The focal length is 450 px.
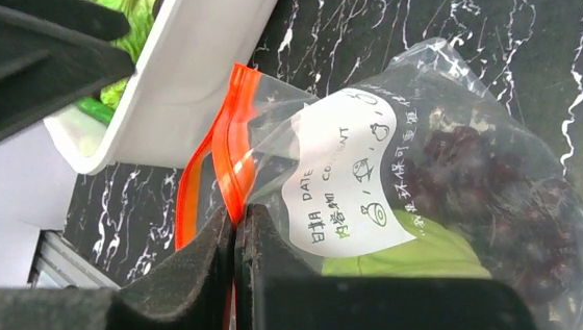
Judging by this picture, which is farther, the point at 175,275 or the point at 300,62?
the point at 300,62

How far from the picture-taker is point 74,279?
2.232 ft

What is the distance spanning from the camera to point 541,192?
0.300m

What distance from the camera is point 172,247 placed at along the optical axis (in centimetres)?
55.2

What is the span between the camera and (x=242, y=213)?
12.6 centimetres

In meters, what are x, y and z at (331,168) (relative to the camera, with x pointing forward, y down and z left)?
(0.155, 0.001, -0.013)

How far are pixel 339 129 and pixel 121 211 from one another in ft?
1.793

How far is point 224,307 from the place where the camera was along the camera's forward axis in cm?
10.9

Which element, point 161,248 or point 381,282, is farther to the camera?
point 161,248

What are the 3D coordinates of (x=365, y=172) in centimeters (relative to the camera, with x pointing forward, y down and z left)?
(16.0, 0.3, -2.6)

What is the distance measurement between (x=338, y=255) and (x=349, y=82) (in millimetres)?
306

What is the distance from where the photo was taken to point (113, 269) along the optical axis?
2.035ft

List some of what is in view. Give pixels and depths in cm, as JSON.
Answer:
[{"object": "white label", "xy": [347, 181], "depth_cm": 15.6}, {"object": "orange-red zipper", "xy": [232, 151], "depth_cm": 12.7}]

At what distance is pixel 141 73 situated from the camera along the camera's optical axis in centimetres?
39.9

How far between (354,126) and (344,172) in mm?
18

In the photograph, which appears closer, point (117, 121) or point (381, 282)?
point (381, 282)

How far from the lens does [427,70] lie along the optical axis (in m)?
0.386

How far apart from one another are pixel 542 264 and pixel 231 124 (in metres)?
0.240
